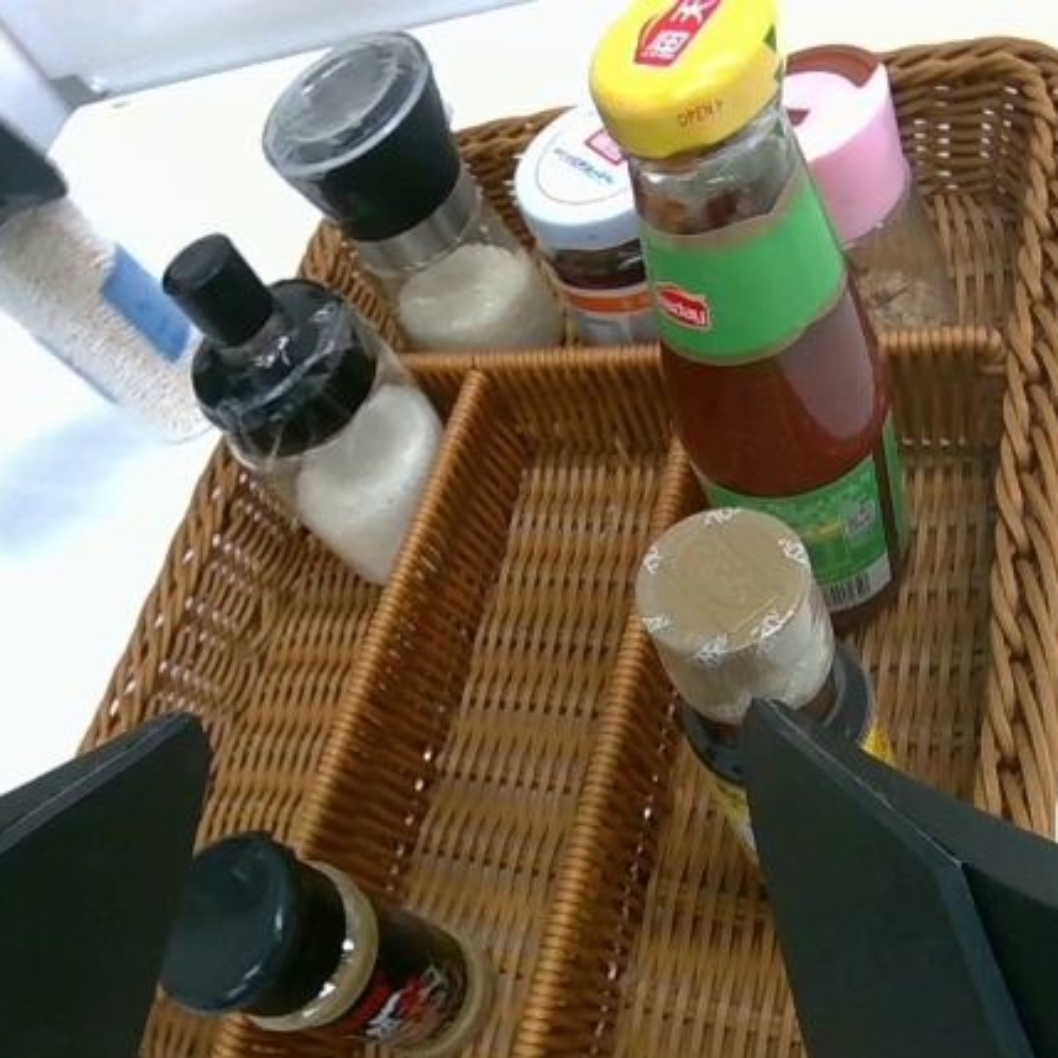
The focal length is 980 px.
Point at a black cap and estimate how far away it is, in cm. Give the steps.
Location: (260, 925)
Edge pixels: (237, 1009), (285, 846)
Span in pixels = sqrt((285 - 237)**2 + (1009 - 846)**2) = 170 px
Physical span ~ 3.6 cm
Distance = focal length * physical span / span in pixels = 980 * 3.6 / 170 = 20.8 cm
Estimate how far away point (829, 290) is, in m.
0.199
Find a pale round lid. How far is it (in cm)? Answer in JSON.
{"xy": [574, 179], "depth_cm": 30.7}
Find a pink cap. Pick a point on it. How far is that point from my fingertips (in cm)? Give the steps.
Where the fingertips would meet: pixel (471, 728), depth ~ 14.9 cm
Pink cap: pixel (836, 85), depth ~ 25.8 cm
Ahead = object depth - fingertip depth = 25.8 - 14.9 = 10.9 cm
Right of the fingertips ~ 9.4 cm
Down from the fingertips ~ -15.7 cm
Distance = sqrt(ahead**2 + right**2 + down**2) = sqrt(10.9**2 + 9.4**2 + (-15.7)**2) = 21.3 cm
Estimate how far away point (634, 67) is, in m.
0.165
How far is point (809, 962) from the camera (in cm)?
11.6
